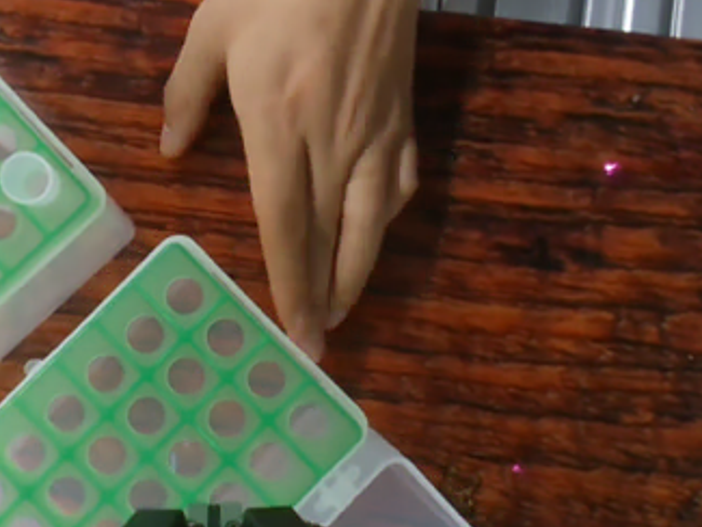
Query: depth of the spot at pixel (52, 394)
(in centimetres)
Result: It's about 28.5 cm away.
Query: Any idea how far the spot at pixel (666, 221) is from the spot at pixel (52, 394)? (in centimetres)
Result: Around 28.4 cm, point to point.
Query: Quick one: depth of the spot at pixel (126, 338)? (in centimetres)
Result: 28.7 cm, roughly.
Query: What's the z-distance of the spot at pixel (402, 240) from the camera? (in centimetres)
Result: Depth: 43.6 cm.
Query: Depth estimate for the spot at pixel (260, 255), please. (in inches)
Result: 16.9 in, roughly.
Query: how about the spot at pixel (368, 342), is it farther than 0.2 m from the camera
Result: yes
